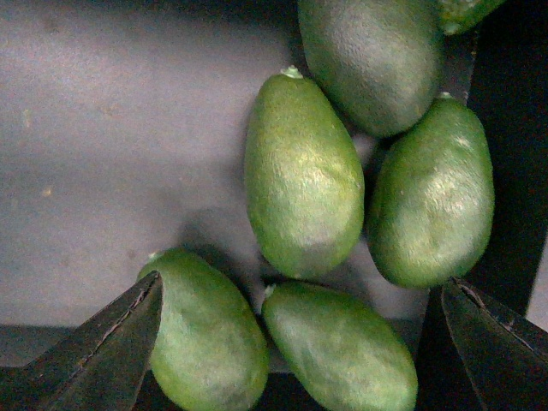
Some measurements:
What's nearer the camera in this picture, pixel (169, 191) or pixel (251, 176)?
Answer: pixel (251, 176)
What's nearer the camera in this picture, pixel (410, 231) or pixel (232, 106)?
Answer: pixel (410, 231)
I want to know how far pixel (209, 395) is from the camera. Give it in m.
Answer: 0.156
